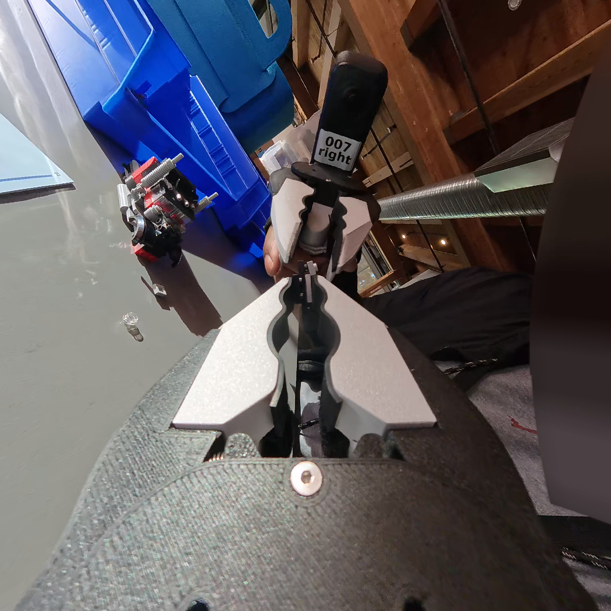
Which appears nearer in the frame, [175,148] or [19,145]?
[19,145]

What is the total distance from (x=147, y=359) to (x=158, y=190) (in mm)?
133

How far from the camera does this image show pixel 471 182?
8.080ft

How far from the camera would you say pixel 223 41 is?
51.2cm

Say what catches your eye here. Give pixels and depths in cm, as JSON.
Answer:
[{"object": "grey table", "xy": [49, 363], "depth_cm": 10.6}]

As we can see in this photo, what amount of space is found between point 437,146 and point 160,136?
13.688 ft

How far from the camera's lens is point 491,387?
254 millimetres

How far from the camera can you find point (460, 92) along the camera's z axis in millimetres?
3156

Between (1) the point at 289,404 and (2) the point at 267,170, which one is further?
(2) the point at 267,170

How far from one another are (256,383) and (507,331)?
0.327 meters

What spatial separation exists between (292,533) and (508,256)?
4.858 metres

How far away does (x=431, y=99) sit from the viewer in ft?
10.672

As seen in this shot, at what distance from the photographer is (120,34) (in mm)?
224

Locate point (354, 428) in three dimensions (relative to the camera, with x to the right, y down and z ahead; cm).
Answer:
(1.3, 3.3, 6.9)

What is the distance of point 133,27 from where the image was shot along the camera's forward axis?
0.718 feet

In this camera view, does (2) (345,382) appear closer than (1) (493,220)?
Yes

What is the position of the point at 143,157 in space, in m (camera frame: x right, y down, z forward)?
(-0.185, -0.169, 0.293)

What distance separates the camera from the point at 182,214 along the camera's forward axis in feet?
0.708
